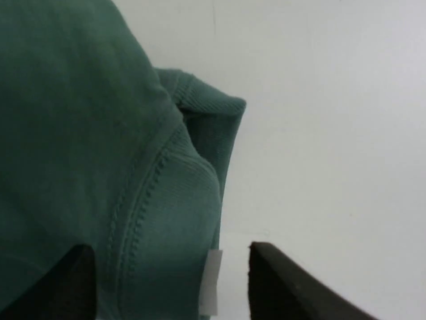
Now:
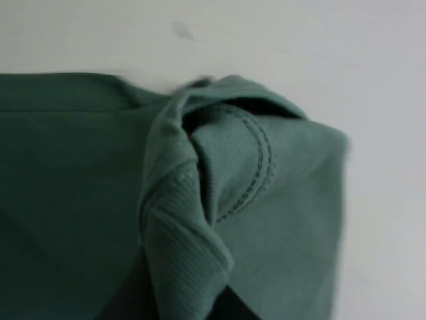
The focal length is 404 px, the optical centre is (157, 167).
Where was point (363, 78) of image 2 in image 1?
out of view
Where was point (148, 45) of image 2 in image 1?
out of view
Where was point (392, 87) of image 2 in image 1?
out of view
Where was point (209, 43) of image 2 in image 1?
out of view
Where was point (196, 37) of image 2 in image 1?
out of view
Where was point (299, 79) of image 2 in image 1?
out of view
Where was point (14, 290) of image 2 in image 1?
out of view
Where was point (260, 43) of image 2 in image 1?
out of view
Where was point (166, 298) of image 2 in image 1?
on the gripper
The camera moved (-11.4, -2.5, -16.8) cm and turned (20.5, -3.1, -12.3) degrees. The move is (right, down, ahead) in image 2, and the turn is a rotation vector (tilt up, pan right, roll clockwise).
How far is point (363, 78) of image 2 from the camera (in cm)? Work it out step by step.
Match in image 1: out of view, so can't triangulate
Depth by eye: about 32.6 cm
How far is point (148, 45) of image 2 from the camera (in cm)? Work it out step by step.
Match in image 1: out of view, so can't triangulate
Depth by eye: about 36.6 cm
